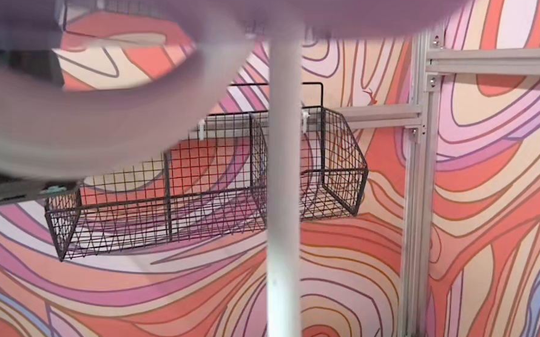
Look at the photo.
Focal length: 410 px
The surface at column 538, row 160 has a depth from the camera of 511 millimetres.
The actual distance between the surface at column 482, row 114 and the surface at column 419, row 284 is close to 309 millimetres.
How much farther the surface at column 419, row 284 is than the surface at column 466, row 145 from the camera: 112 millimetres.
Measured from the camera, the surface at column 39, row 315 is 597 millimetres away.
The surface at column 326, row 319 has a depth from the camera of 725 millimetres.
